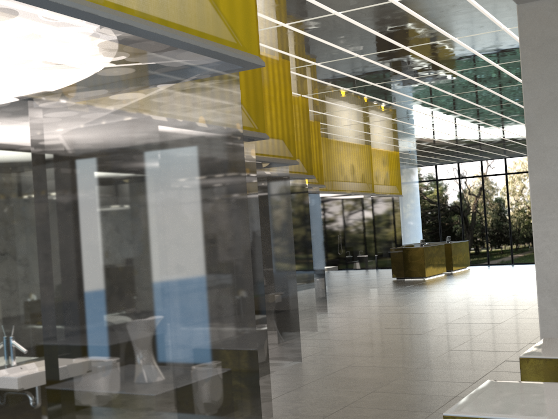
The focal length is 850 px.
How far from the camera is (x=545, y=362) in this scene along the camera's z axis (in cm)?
931

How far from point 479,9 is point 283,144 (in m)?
4.08

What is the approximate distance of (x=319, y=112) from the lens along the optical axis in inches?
1006

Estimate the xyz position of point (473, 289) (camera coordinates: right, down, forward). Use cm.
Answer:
(693, 300, 3424)

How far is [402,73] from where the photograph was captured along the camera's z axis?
20421 mm

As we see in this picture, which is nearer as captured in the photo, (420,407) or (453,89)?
(420,407)

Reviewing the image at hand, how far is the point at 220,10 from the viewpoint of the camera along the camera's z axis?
6.36 m

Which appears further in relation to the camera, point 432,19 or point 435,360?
point 435,360

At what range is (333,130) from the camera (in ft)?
99.5

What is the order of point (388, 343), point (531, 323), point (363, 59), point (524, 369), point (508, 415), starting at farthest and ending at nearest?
point (531, 323) > point (388, 343) > point (363, 59) > point (524, 369) > point (508, 415)

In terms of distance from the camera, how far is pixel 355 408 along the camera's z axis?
1259cm

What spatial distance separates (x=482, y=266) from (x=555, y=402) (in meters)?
45.0

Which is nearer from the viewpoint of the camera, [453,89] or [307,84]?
[307,84]

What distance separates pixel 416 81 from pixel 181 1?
53.1 ft

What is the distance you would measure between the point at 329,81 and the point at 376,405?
9.42m

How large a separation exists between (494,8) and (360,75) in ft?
17.2

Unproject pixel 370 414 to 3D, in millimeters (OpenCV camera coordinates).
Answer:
(1177, 2795, 12167)

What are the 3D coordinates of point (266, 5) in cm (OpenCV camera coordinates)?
(-21, -300, 1298)

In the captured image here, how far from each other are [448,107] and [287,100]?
10.9 meters

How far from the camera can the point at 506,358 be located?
1695 cm

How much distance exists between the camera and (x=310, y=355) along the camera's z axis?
1803cm

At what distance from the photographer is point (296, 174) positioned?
70.3 ft

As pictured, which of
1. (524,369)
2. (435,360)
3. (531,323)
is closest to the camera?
(524,369)
